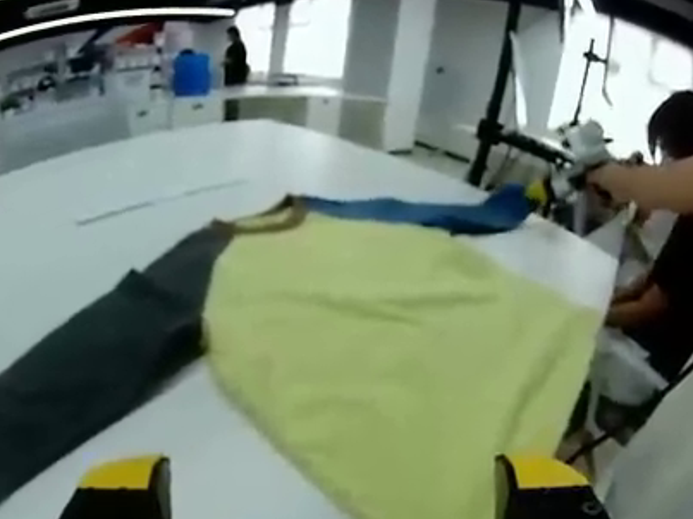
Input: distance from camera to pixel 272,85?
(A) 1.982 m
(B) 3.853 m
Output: (B) 3.853 m
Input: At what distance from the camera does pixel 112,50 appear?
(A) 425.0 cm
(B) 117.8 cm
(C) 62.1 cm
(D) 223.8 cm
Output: (A) 425.0 cm
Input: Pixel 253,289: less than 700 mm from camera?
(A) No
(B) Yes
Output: (B) Yes
